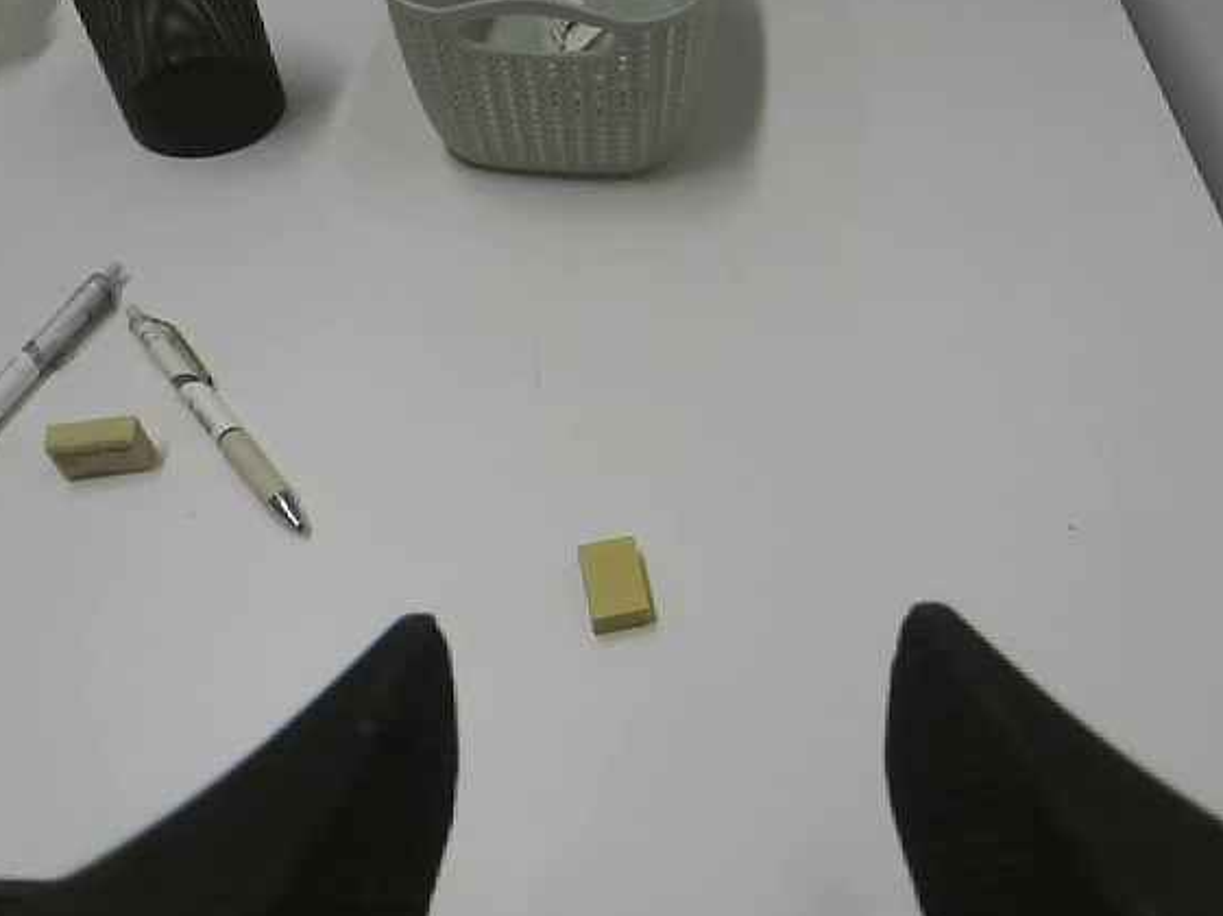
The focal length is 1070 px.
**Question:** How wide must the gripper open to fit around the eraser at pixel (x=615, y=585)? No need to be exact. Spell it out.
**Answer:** Two centimetres

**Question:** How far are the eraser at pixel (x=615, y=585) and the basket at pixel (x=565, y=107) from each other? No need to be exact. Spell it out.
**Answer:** Twenty-four centimetres

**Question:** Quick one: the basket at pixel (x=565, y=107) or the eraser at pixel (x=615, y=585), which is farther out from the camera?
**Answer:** The basket

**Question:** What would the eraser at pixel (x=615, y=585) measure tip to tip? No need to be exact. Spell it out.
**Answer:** Three centimetres

